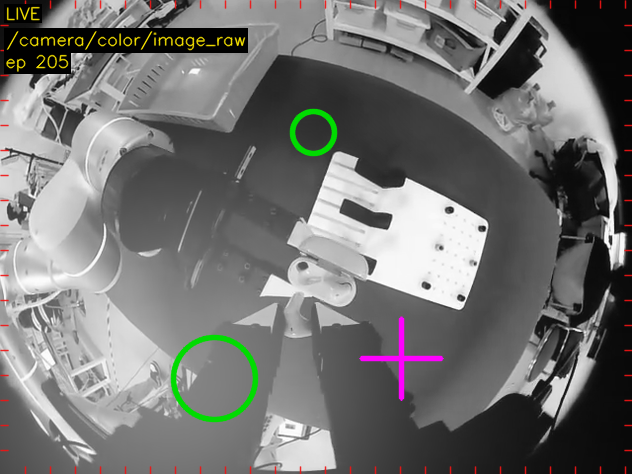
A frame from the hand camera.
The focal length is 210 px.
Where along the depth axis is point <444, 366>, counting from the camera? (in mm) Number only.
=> 259
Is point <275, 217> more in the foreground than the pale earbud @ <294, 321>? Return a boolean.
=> False
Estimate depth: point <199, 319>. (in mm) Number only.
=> 309
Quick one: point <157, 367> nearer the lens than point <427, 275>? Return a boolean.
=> False
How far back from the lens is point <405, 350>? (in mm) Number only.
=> 272
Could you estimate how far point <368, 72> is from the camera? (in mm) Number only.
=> 1046
